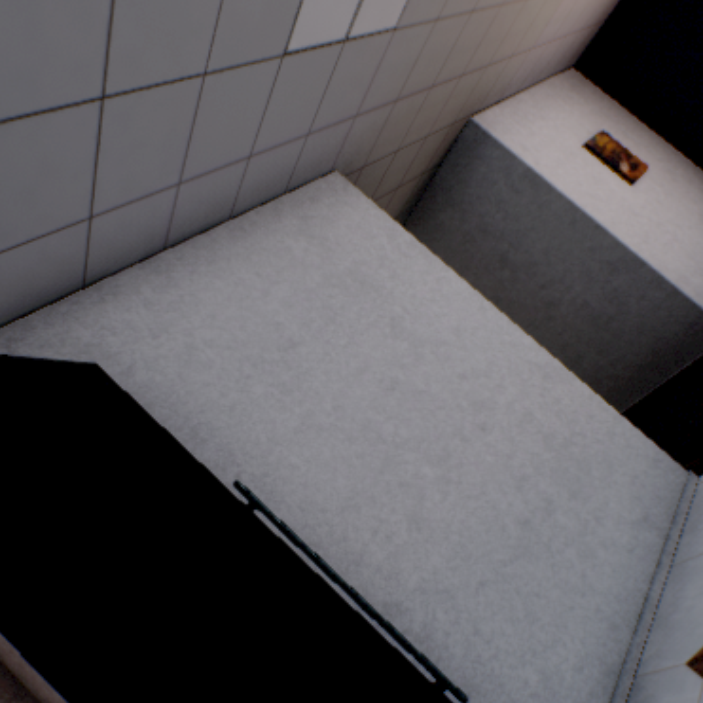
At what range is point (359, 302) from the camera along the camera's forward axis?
3511 millimetres

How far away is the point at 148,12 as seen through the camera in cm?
209

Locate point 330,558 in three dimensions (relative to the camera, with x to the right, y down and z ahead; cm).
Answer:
(-8, 86, 239)

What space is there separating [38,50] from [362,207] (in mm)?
2495

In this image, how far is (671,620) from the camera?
278cm

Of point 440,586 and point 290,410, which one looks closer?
point 440,586

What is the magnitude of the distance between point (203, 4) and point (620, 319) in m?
4.94

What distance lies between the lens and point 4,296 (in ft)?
7.67

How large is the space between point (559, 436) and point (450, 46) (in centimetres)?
269

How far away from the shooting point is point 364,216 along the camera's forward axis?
407 centimetres

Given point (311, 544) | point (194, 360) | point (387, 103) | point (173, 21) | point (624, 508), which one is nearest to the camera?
point (173, 21)

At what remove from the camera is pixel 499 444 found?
3259 mm

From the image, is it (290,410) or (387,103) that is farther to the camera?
(387,103)

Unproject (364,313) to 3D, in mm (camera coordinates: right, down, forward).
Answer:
(66, -184, 3469)

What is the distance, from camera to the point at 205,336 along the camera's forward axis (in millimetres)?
2871

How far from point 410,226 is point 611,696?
5154 mm

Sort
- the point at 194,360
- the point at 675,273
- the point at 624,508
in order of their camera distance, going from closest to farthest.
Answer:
the point at 194,360 → the point at 624,508 → the point at 675,273

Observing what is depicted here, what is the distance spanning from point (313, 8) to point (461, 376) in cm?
188

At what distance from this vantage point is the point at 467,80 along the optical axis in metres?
5.23

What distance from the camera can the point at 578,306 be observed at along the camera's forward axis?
20.4 ft

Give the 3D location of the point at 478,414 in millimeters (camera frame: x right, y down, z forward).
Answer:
(685, 363, 3342)

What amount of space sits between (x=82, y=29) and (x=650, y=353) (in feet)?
18.3

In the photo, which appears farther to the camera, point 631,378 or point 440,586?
point 631,378
